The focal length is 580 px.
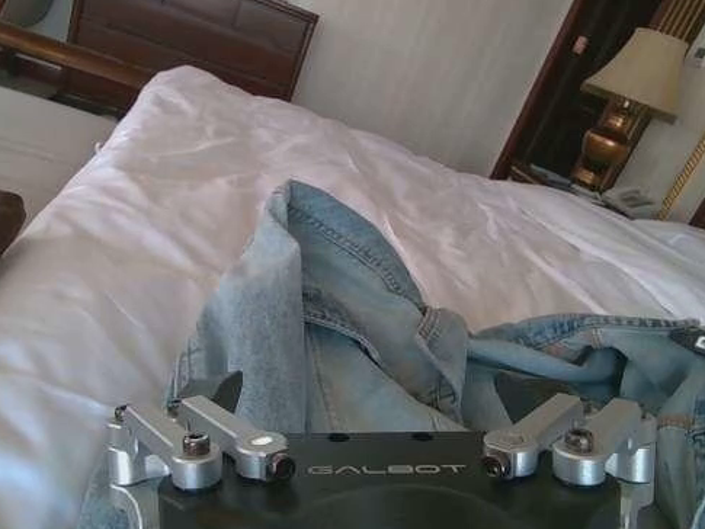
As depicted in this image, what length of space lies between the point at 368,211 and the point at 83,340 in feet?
2.019

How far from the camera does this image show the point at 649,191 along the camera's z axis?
256.6cm

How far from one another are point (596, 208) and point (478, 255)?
854mm

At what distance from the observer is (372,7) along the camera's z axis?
135.94 inches

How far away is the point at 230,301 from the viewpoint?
1.338ft

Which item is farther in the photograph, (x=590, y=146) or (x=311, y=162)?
(x=590, y=146)

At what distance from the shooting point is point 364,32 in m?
3.505

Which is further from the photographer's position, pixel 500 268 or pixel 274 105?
pixel 274 105

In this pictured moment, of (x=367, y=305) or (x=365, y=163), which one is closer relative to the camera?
(x=367, y=305)

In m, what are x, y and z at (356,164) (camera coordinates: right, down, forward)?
(0.009, -0.216, 1.237)

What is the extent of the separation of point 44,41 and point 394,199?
3.497ft

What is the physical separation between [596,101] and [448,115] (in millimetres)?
950

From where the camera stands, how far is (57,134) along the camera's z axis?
4.120 feet

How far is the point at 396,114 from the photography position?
3.778 m

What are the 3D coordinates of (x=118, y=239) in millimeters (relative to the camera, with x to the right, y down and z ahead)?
(-227, -25, 550)

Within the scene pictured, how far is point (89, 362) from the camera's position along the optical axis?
0.368 meters

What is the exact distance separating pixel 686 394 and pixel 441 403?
20.9 centimetres

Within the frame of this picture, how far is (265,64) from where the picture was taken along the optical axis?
2.999 m

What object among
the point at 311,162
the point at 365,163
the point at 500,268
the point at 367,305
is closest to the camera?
the point at 367,305

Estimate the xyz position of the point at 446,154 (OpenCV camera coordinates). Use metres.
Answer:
(0.653, -0.763, 3.978)

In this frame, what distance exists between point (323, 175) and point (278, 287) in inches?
26.30

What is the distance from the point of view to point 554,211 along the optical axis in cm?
157.5

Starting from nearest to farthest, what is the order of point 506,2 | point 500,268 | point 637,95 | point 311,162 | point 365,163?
point 500,268 → point 311,162 → point 365,163 → point 637,95 → point 506,2
